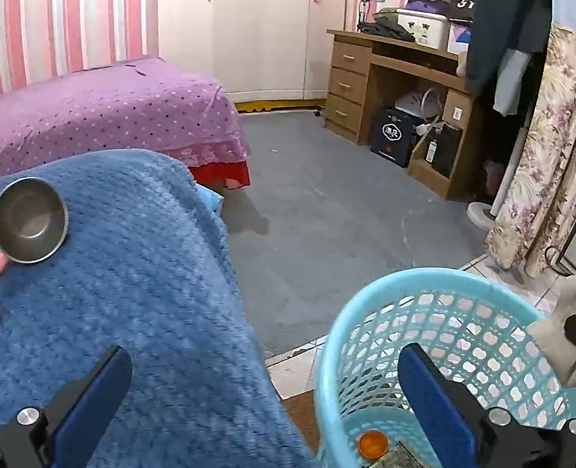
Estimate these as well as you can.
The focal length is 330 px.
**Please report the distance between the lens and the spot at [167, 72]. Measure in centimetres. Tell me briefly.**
From where the picture was taken, the spot at [167, 72] is about 122.9 centimetres away.

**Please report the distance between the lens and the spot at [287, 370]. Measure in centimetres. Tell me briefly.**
From where the picture was taken, the spot at [287, 370] is about 72.7 centimetres away.

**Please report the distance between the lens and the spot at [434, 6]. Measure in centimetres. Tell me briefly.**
From where the picture was taken, the spot at [434, 6] is about 150.7 centimetres away.

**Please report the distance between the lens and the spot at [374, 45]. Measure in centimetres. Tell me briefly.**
From where the picture was taken, the spot at [374, 45] is about 168.7 centimetres away.

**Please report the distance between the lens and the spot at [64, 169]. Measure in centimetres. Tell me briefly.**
From where the picture was taken, the spot at [64, 169] is about 36.9 centimetres away.

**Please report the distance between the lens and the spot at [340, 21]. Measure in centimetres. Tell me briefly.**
From where the picture was taken, the spot at [340, 21] is about 241.0 centimetres away.

